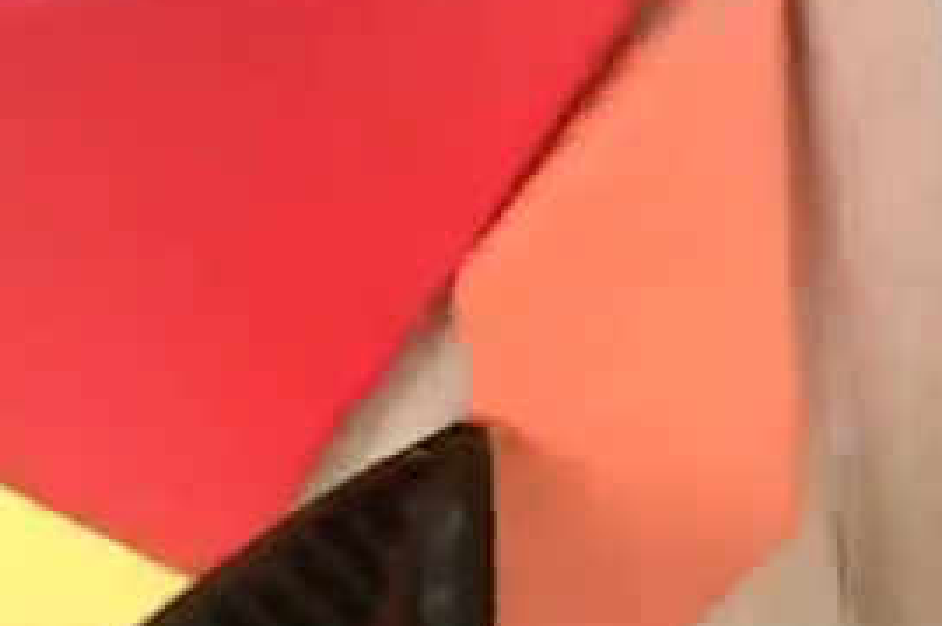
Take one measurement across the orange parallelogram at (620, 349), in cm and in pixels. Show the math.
Physical size ~ 2.8 cm
Opposite edges: (469, 355), (798, 344)
Size in the image = sqrt((798 - 469)**2 + (355 - 344)**2) = 329 px
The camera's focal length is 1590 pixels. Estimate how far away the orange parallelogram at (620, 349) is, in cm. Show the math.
Depth = focal length * physical size / size in the image = 1590 * 2.8 / 329 = 13.5 cm
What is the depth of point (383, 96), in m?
0.123
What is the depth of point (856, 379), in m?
0.140
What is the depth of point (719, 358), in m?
0.134
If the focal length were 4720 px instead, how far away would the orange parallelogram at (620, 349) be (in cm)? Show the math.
Depth = focal length * physical size / size in the image = 4720 * 2.8 / 329 = 40.2 cm
